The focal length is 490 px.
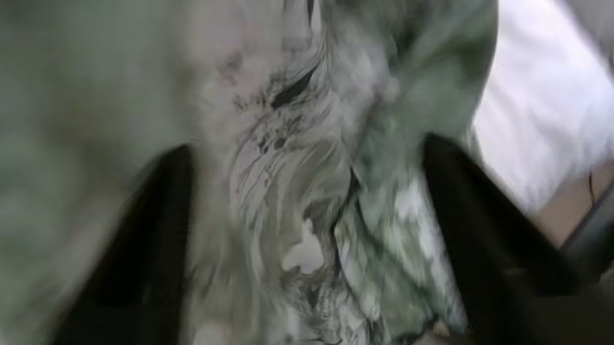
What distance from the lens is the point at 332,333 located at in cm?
40.1

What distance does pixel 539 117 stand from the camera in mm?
567

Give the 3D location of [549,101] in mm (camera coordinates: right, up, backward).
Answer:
(271, 79, -576)

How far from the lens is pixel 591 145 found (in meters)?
0.581

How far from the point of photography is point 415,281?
44.5 cm

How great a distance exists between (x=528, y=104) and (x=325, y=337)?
0.355 metres

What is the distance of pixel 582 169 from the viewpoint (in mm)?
575

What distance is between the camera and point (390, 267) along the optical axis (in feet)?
1.435

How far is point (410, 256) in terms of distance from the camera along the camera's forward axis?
44.1 centimetres

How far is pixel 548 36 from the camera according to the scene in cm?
61.5

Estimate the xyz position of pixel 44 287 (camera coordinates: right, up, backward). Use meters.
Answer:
(-0.182, -0.080, -0.325)

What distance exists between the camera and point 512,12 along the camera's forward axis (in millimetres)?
607

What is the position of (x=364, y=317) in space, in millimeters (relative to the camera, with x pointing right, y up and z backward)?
(48, -123, -421)
